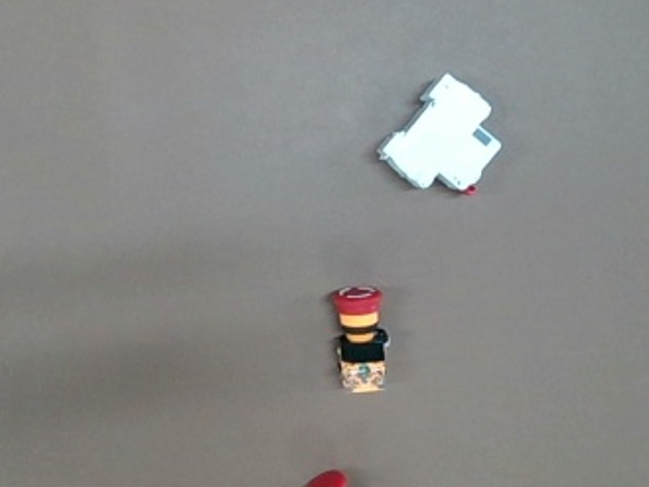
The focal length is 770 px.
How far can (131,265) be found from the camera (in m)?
0.599

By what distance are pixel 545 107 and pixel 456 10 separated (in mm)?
102

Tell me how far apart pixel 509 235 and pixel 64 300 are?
0.359m

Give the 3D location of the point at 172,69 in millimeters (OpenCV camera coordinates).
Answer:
(-119, -136, 585)

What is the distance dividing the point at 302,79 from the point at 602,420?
14.36 inches

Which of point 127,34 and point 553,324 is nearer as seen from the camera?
point 127,34

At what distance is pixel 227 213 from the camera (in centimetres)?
60.1

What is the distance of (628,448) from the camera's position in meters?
0.649

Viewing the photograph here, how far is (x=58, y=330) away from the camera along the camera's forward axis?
600mm

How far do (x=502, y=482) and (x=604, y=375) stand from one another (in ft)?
0.391

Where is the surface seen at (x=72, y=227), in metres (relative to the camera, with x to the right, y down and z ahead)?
(-0.201, -0.013, 0.592)

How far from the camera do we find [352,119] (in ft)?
1.970

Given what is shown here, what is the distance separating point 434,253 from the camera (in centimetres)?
61.8

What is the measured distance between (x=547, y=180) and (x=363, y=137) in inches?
5.80

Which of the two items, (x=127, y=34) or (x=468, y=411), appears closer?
(x=127, y=34)

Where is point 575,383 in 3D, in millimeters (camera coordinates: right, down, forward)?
(199, 112, 639)

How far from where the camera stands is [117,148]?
588 millimetres

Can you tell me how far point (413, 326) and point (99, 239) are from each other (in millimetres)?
260

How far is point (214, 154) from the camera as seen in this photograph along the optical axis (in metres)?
0.594

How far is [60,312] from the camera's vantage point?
0.599 meters
